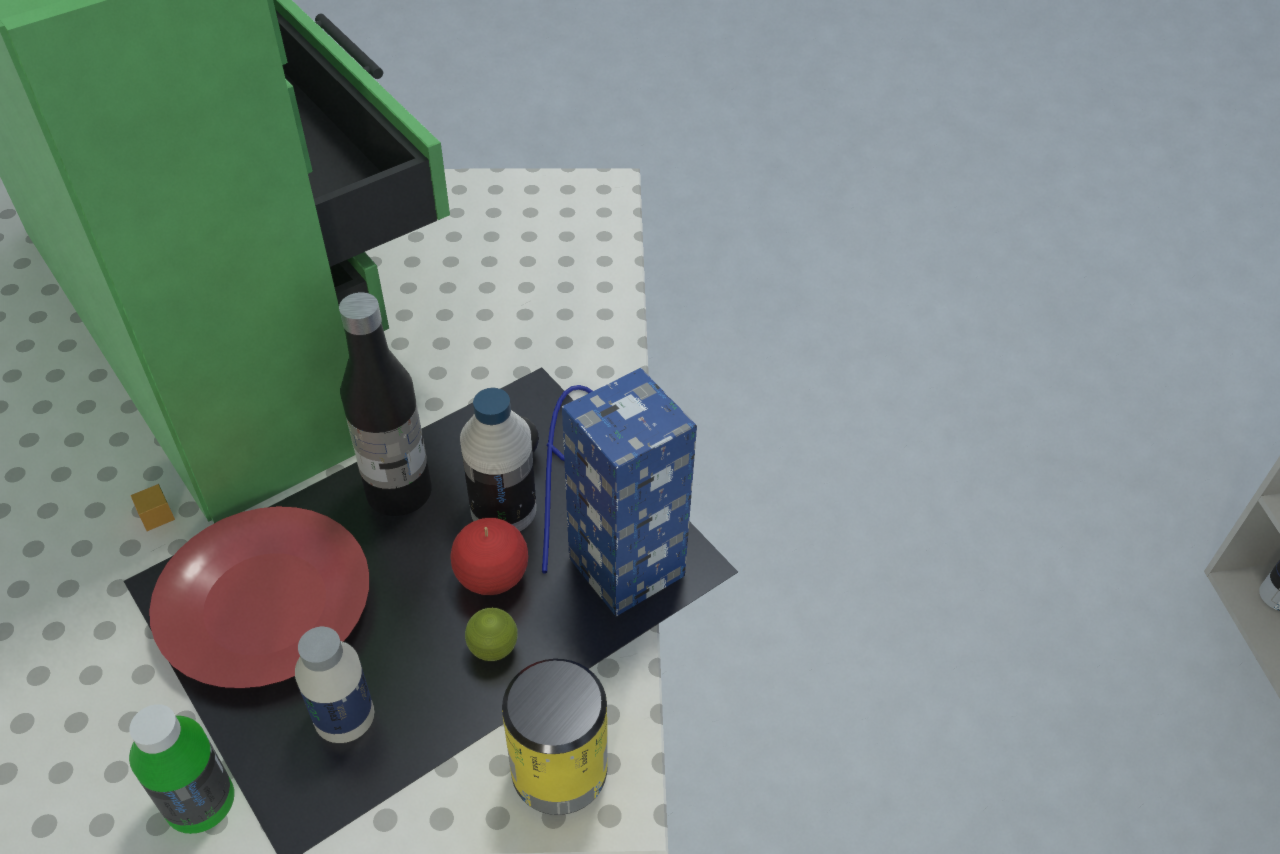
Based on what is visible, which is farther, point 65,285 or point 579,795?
point 65,285

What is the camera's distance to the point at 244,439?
1.030 metres

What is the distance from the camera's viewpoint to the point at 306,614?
1010mm

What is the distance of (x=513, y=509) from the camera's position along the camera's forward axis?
1047mm

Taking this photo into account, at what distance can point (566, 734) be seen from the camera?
32.62 inches

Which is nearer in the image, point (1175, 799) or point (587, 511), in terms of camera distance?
point (587, 511)

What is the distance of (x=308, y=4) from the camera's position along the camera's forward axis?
3207mm

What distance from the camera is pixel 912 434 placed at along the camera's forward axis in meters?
2.244

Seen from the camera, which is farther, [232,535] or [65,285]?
[65,285]

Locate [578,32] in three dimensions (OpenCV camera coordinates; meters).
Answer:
(-0.161, -1.031, 3.139)

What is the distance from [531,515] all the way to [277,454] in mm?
232

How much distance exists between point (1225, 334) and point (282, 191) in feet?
6.950

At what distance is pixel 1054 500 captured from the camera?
84.54 inches

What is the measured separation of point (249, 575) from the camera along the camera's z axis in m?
1.034

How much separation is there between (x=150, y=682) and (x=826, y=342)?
1.666m

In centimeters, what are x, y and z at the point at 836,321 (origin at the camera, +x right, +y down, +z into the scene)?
(39.9, -21.4, 244.1)

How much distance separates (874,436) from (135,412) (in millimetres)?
1421

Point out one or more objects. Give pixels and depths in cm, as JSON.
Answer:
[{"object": "ball", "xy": [491, 634], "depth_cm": 95.9}, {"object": "box", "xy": [628, 488], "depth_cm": 89.5}]
